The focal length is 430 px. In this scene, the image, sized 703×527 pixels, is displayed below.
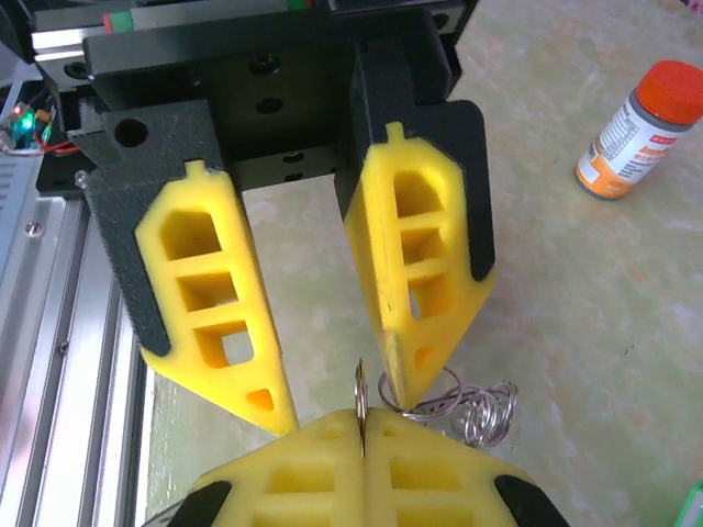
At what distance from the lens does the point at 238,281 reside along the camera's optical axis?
89 millimetres

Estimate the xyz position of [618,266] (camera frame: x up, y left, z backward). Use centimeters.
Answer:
(-0.2, -22.1, -35.5)

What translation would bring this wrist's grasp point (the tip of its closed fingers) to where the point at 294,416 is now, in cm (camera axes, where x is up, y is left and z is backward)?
(0.2, 1.5, -0.4)

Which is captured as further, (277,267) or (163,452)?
(277,267)

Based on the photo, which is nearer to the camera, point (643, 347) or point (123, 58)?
point (123, 58)

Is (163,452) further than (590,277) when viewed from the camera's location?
No

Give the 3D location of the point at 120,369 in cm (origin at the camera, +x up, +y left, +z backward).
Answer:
(-6.7, 14.9, -27.0)

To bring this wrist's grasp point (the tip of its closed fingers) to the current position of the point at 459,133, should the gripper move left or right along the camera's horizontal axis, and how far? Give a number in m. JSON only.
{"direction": "right", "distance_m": 0.022}

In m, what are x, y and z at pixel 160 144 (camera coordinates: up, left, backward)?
(0.024, 0.039, -0.085)

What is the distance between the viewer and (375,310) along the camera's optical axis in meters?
0.11

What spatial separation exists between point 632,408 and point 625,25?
1.749ft

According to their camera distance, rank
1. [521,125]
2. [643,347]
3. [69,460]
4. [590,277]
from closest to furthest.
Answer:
[69,460]
[643,347]
[590,277]
[521,125]

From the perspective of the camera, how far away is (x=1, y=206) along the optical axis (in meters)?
0.32

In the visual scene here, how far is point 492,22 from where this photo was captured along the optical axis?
0.53m

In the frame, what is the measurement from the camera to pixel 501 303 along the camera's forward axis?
0.32 metres

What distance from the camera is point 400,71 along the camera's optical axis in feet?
0.29

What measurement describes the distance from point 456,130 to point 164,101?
0.06 m

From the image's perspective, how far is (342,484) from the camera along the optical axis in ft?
0.21

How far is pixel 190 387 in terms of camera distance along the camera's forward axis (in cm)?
9.0

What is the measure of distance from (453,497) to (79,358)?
0.934 feet

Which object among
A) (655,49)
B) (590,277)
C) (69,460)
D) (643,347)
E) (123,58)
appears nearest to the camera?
(123,58)

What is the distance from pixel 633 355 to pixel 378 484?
32.4cm

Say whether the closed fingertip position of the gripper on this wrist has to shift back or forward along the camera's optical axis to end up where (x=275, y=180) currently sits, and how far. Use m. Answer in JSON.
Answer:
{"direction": "forward", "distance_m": 0.048}

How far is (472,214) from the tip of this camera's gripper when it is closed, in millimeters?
54

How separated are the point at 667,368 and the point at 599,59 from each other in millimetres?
393

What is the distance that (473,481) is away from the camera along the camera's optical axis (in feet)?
0.20

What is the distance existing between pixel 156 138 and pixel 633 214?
423 mm
